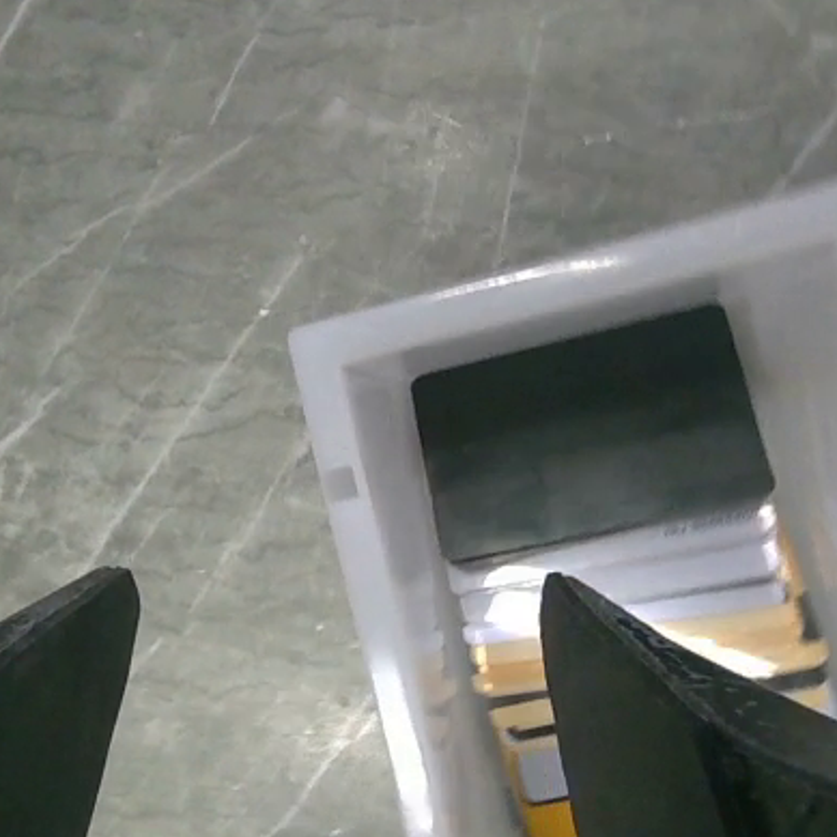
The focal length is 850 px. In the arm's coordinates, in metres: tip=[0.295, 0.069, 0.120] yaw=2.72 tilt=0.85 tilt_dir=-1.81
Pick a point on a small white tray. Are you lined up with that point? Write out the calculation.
Small white tray: at (373, 614)
Spot straight below the gripper: (421, 562)
Gap right in the picture ≈ -0.008 m
Gap up in the picture ≈ -0.010 m
Picture right, in the arm's axes = (cos(yaw), sin(yaw)) = (cos(2.72), sin(2.72)) = (-0.912, 0.409)
Picture up, in the arm's axes = (-sin(yaw), cos(yaw)) = (-0.409, -0.912)
Move = gap right * picture right + gap up * picture up = -0.008 * (-0.912, 0.409) + (-0.010) * (-0.409, -0.912) = (0.011, 0.006) m
Goal = tip + move = (0.295, 0.069) + (0.011, 0.006) = (0.306, 0.075) m
Distance to move = sqrt(0.011^2 + 0.006^2) = 0.013 m
Lined up (within 0.02 m)? 0.013 < 0.02, so yes
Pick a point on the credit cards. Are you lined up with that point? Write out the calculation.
Credit cards: at (590, 431)
Spot straight below the gripper: (421, 562)
Gap right in the picture ≈ 0.039 m
Gap up in the picture ≈ 0.031 m
Picture right, in the arm's axes = (cos(yaw), sin(yaw)) = (cos(2.72), sin(2.72)) = (-0.912, 0.409)
Picture up, in the arm's axes = (-sin(yaw), cos(yaw)) = (-0.409, -0.912)
Move = gap right * picture right + gap up * picture up = 0.039 * (-0.912, 0.409) + 0.031 * (-0.409, -0.912) = (-0.048, -0.012) m
Goal = tip + move = (0.295, 0.069) + (-0.048, -0.012) = (0.247, 0.057) m
Distance to move = sqrt((-0.048)^2 + (-0.012)^2) = 0.049 m
Lined up (within 0.02 m)? 0.049 >= 0.02, so no
